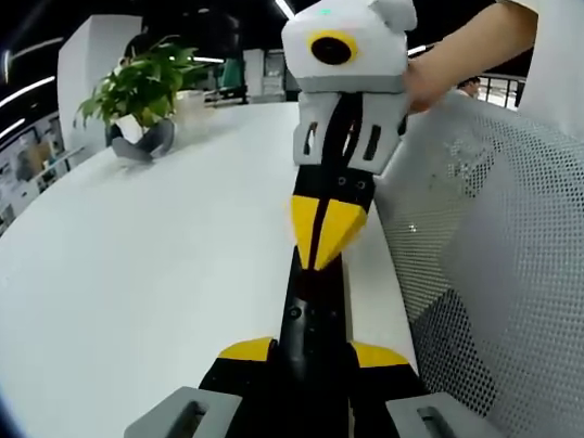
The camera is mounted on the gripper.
Seen from the camera, which is farther off, point column 426, row 249 or the grey pot @ column 156, row 141?
a: the grey pot @ column 156, row 141
b: point column 426, row 249
a
Seen from the camera, which is farther off, point column 432, row 187 or point column 253, row 355?
a: point column 432, row 187
b: point column 253, row 355
a
Seen from the camera, which is farther off, point column 426, row 272 or point column 376, row 134?
a: point column 426, row 272
b: point column 376, row 134
a
Seen from the camera, which is farther off, point column 167, row 350 or the large white rounded desk @ column 152, row 262?
a: the large white rounded desk @ column 152, row 262
b: point column 167, row 350
a
the depth at point column 415, row 309?
a: 0.17 m
b: 0.33 m
a
What's the length of the vector from the grey pot @ column 156, row 141 to point column 432, row 187?
a: 0.57 m
b: 0.32 m
a
